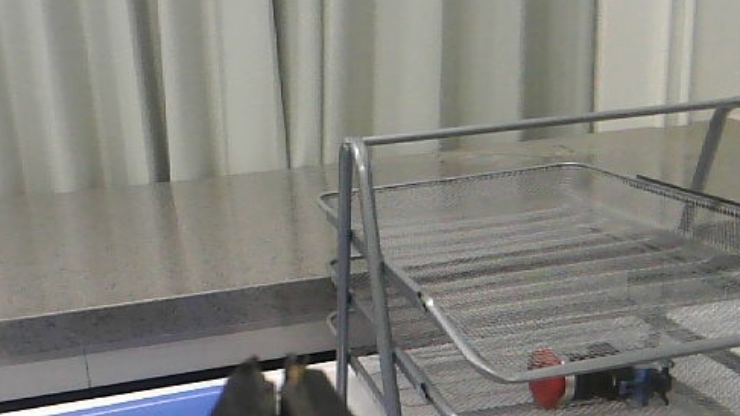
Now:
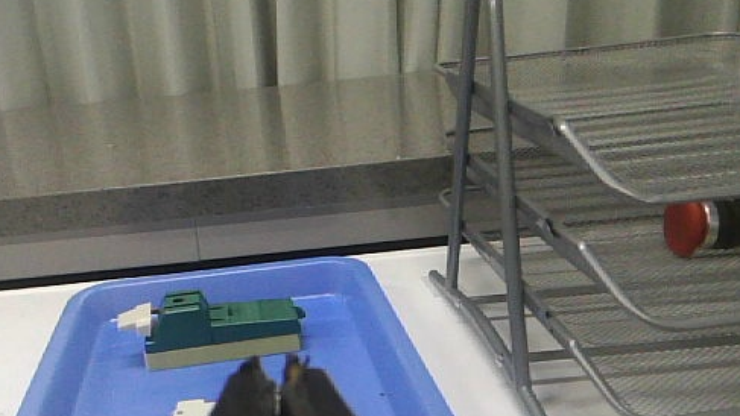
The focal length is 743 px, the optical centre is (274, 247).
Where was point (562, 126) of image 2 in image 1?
[430, 302]
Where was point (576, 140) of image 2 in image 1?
[443, 319]
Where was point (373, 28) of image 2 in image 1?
[261, 125]
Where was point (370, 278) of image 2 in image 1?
hidden
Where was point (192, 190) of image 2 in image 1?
[80, 319]
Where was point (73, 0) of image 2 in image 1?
out of view
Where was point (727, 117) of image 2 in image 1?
[579, 263]
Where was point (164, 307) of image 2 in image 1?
out of view
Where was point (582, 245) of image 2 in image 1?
out of view
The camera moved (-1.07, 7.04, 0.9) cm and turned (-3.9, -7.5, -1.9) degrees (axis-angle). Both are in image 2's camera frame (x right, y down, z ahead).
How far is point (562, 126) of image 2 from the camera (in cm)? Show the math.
Match in image 1: (430, 302)
Lens distortion: small
Corrected for the turn = (430, 302) rotated by (3.9, 7.5, 1.9) degrees = (533, 259)
Disparity in y = 259 − 126 = 133 px
Pixels from centre = 259 − 247 = 12 px
Depth = (focal length × move down − pixels from centre × move ahead) ÷ disparity = (743 × 7.04 − 12 × 0.9) ÷ 133 = (5230.72 − 10.8) ÷ 133 = 5219.92 ÷ 133 = 39.2 cm
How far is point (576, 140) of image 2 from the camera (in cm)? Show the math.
Match in image 1: (443, 319)
Lens distortion: small
Corrected for the turn = (443, 319) rotated by (3.9, 7.5, 1.9) degrees = (546, 277)
Disparity in y = 277 − 140 = 137 px
Pixels from centre = 277 − 247 = 30 px
Depth = (focal length × move down − pixels from centre × move ahead) ÷ disparity = (743 × 7.04 − 30 × 0.9) ÷ 137 = (5230.72 − 27) ÷ 137 = 5203.72 ÷ 137 = 38.0 cm
